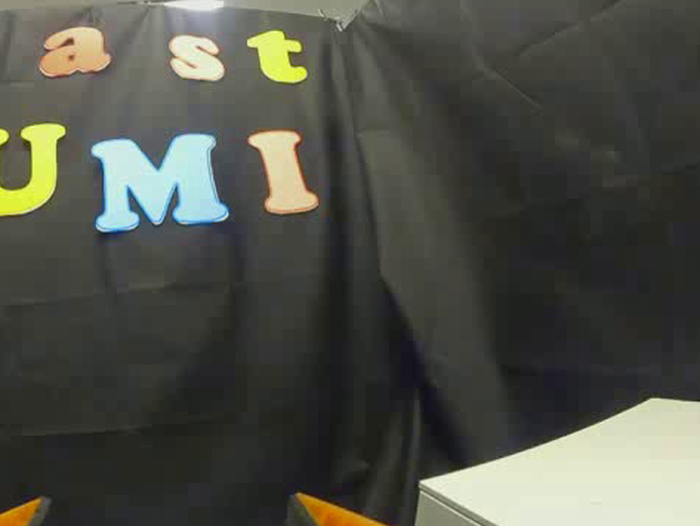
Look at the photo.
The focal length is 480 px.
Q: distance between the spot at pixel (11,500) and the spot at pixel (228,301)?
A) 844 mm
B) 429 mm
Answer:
A
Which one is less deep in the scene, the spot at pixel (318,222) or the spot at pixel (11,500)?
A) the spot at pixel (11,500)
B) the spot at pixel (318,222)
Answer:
A
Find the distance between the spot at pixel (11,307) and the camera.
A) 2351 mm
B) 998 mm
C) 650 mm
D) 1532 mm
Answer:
B
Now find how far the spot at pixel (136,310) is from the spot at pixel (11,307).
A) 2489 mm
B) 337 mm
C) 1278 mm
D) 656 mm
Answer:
B
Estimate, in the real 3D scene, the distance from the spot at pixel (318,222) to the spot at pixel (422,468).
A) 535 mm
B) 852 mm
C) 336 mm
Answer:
B
